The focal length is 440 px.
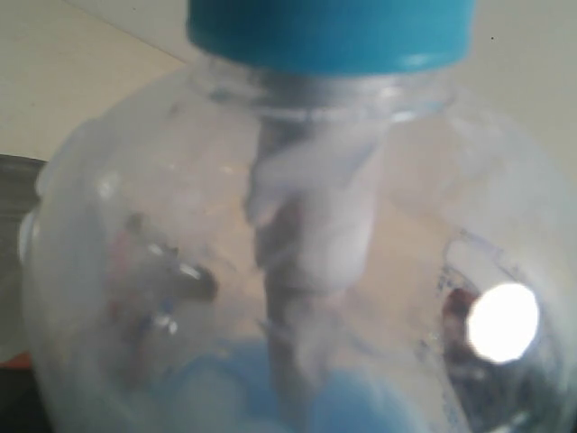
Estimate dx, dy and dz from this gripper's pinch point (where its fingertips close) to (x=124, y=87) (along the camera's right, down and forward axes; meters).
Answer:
(-0.177, -0.154, 0.362)

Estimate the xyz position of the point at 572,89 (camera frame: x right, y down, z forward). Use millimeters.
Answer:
(270, -103, 424)

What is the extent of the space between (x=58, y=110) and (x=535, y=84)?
17.65 inches

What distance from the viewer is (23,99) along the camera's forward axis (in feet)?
1.303

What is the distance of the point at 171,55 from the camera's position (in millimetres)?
589

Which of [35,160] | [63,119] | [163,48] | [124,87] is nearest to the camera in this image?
[35,160]

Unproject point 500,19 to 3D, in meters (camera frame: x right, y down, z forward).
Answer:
(0.202, -0.170, 0.424)

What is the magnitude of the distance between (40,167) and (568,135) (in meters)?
0.470

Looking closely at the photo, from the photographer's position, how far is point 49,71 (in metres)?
0.452

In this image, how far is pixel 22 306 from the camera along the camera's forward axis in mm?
242

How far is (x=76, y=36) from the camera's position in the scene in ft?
1.772

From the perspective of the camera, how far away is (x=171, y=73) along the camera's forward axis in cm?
53.3

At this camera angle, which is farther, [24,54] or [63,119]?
[24,54]

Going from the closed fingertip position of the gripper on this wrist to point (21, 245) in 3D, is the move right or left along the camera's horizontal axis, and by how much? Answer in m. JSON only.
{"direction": "left", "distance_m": 0.162}

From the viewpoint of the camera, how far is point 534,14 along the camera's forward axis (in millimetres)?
411

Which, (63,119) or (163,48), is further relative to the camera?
(163,48)

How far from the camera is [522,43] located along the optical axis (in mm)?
425

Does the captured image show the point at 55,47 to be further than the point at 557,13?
Yes

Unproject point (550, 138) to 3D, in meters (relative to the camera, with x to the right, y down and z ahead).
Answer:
(0.264, -0.061, 0.450)

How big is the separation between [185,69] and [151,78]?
0.049 metres

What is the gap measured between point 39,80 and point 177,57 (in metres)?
0.196

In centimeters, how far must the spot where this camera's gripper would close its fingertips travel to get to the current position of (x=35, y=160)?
27.6

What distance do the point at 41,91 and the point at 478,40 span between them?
42.0cm

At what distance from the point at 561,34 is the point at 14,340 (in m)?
0.482

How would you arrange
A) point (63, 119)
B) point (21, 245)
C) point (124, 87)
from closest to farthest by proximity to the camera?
point (21, 245) < point (63, 119) < point (124, 87)

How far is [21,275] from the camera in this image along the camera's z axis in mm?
256
